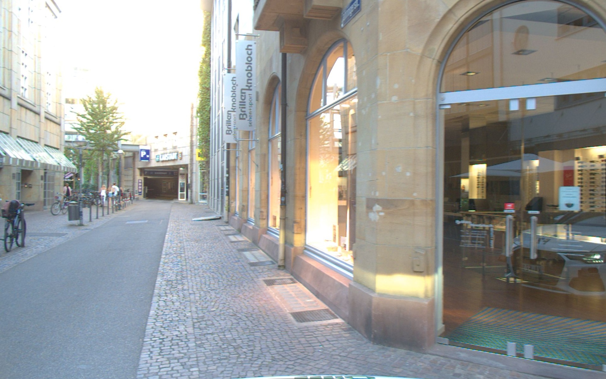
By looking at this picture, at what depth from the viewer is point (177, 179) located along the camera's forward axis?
193ft

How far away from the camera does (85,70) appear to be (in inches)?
1953

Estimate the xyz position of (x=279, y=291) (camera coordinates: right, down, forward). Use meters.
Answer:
(-0.40, 1.43, 7.26)

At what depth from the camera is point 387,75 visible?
485 centimetres

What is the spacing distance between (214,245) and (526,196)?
8962 millimetres

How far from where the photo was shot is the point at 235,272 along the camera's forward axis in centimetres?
894

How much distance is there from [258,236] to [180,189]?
1486 inches

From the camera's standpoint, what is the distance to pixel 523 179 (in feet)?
48.4

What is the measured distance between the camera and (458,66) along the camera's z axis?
721 centimetres

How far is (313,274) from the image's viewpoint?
744cm

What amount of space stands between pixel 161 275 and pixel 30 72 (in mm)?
25123

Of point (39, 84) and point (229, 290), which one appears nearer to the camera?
point (229, 290)

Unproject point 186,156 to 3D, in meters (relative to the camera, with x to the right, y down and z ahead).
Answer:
(-10.52, -2.44, 44.00)

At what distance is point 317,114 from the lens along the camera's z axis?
813 centimetres

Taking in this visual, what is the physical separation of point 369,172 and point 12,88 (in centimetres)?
2526

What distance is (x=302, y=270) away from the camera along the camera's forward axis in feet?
26.5

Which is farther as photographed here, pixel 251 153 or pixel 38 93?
pixel 38 93

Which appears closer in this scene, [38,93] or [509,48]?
[509,48]

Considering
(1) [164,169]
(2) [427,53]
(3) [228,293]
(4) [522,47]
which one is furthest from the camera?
(1) [164,169]

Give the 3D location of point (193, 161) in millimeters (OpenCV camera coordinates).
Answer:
(-9611, -1944, 42580)

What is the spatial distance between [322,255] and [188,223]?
47.1ft

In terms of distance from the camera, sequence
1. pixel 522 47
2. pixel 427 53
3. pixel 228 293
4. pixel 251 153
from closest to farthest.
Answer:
pixel 427 53 < pixel 522 47 < pixel 228 293 < pixel 251 153

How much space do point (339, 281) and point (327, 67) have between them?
309 centimetres
